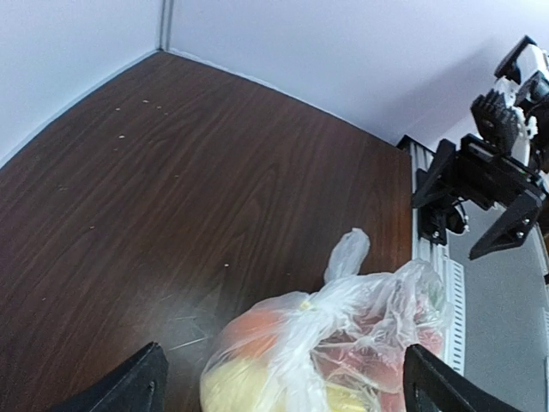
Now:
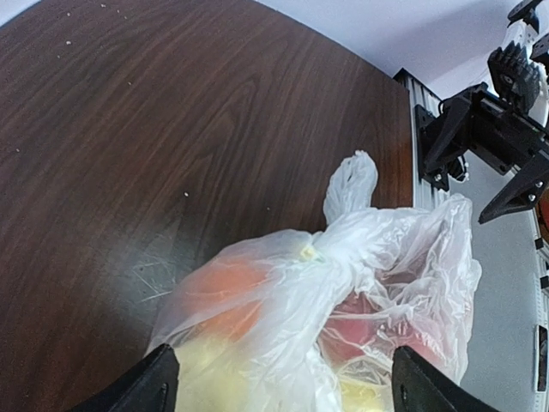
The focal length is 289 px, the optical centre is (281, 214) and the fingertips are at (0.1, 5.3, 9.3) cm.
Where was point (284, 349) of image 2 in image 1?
[287, 358]
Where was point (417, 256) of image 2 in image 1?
[382, 305]
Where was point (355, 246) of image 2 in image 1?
[336, 301]
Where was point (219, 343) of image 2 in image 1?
[251, 358]
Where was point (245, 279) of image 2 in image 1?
[267, 321]
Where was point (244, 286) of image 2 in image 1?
[265, 325]
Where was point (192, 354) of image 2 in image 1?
[237, 363]
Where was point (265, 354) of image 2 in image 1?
[275, 360]
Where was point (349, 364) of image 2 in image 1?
[333, 375]
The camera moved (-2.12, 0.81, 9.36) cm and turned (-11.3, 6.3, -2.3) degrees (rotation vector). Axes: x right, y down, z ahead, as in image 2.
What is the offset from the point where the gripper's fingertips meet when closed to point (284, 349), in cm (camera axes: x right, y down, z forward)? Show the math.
In image 1: (287, 358)
Lens distortion: too large to triangulate
Depth by eye ~ 11.0 cm
Right of the camera ~ 0.1 cm
Down from the camera ~ 5.5 cm
From the fingertips = (right, down, depth) - fingertips = (0.1, 5.5, 11.0) - (0.1, 5.3, 9.3) = (0.0, 0.2, 1.7) cm
Between the fingers? maybe
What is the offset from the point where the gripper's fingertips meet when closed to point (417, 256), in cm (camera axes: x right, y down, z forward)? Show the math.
In image 1: (382, 305)
Lens distortion: large, but it mostly cancels out here
With the camera's turn undone = (382, 305) rotated by (11.3, -6.3, 2.3) degrees = (342, 247)
Shift in x = 342 - 417 = -75 px
Pixels from centre = 342 - 281 = 61 px
Depth = (focal length * move right - pixels from centre * move ahead) / shift = (289 * (-2.12) - 61 * 9.36) / (-75) = (-612.68 - 570.96) / (-75) = -1183.64 / (-75) = 15.8 cm
Right of the camera ~ 8.1 cm
Down from the camera ~ 2.4 cm
From the fingertips = (right, down, depth) - fingertips = (8.1, 2.4, 15.8) - (0.1, 5.3, 9.3) = (8.0, -2.9, 6.5) cm
Between the fingers? no
